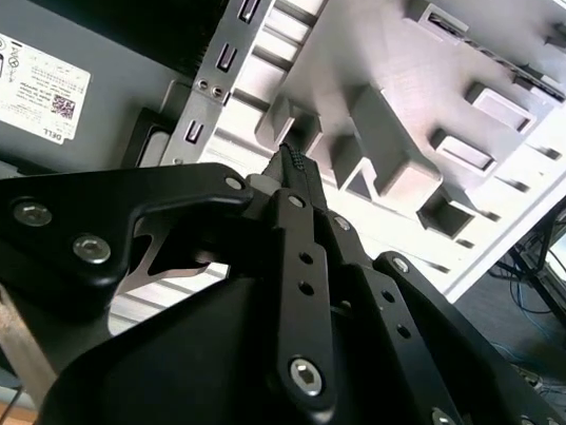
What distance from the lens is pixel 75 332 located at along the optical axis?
0.072 meters

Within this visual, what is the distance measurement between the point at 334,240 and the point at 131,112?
0.423 ft

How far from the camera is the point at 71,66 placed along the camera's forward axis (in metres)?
0.182

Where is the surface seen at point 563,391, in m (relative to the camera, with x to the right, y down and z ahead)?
(1.336, 0.854, 2.075)

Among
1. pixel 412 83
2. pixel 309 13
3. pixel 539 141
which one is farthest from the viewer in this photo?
pixel 539 141

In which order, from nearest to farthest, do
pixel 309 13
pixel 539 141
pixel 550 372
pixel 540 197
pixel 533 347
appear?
pixel 309 13, pixel 539 141, pixel 540 197, pixel 533 347, pixel 550 372

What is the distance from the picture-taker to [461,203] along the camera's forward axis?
374 mm

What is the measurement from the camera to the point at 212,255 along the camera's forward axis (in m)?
0.118

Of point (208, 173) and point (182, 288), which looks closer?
point (208, 173)

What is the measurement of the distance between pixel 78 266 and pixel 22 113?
16.4cm

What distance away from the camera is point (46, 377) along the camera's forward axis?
66mm

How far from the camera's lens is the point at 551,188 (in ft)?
1.377

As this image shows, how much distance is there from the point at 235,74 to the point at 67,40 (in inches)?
3.04

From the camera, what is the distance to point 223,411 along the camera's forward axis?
6.3cm

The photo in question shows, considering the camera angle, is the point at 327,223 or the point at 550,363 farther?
the point at 550,363

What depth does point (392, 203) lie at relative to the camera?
24.6 cm

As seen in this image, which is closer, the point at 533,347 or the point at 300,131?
the point at 300,131

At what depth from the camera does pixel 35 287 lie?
70 millimetres

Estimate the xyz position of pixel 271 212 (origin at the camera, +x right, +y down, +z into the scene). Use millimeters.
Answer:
(-3, 0, 116)

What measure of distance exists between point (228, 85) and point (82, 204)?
108 mm

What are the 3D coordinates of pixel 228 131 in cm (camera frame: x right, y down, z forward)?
(-4.9, -7.3, 37.1)

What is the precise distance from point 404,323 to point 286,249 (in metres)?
0.030

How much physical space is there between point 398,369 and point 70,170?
197mm
